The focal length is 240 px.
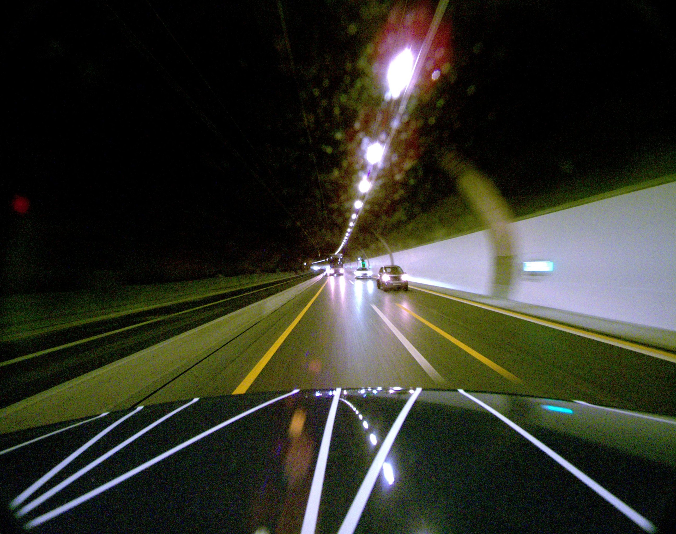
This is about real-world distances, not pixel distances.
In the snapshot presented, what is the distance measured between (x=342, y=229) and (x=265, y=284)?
1959cm

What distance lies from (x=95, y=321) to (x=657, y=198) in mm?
15743

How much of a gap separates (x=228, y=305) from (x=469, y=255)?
12475 millimetres

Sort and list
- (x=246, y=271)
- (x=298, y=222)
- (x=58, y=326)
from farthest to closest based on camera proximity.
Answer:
1. (x=298, y=222)
2. (x=246, y=271)
3. (x=58, y=326)

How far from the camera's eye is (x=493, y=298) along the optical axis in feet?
33.4

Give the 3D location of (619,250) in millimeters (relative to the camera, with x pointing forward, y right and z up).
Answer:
(5807, 6854, 469)

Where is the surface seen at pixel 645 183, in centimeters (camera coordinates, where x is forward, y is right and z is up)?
(501, 647, 182)

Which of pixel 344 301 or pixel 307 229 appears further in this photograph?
pixel 307 229

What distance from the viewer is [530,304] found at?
831cm

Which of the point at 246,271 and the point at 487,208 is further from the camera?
the point at 246,271

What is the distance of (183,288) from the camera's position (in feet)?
48.6

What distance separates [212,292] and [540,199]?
59.8 feet

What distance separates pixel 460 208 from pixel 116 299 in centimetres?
1620

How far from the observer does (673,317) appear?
4780 mm

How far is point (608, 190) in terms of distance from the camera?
5.71m

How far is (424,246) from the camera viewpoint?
18524mm

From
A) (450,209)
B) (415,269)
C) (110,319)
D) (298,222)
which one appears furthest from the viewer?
(298,222)

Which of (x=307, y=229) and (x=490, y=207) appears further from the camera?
(x=307, y=229)

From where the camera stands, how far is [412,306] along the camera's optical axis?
921cm

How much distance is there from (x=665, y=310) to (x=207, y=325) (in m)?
11.1

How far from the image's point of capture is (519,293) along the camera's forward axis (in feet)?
29.2

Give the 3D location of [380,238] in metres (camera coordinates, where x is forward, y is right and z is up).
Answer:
(30.07, 5.24, 3.99)

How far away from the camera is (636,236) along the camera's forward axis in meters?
5.44
